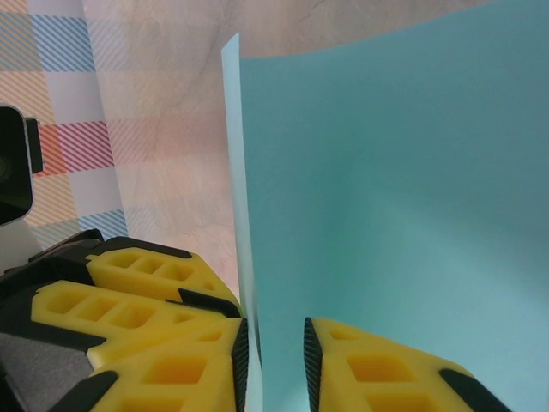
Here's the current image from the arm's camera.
Along the hand's own axes, what displacement gets it to the paper @ (389,154) (metres)? Reply in plain English.
Answer:
Move the gripper 0.039 m to the right, 0.038 m up and 0.045 m forward.
